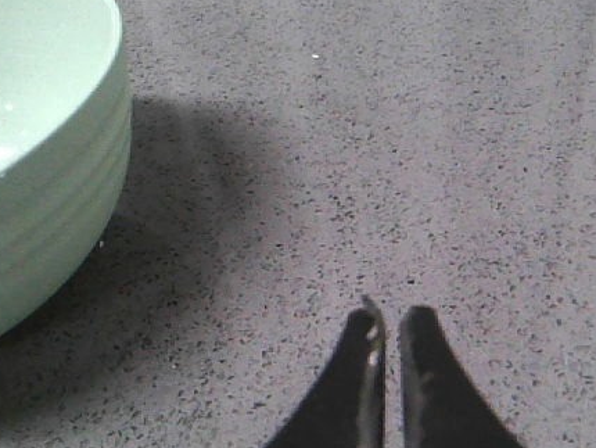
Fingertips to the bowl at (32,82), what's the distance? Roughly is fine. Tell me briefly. Roughly 261mm.
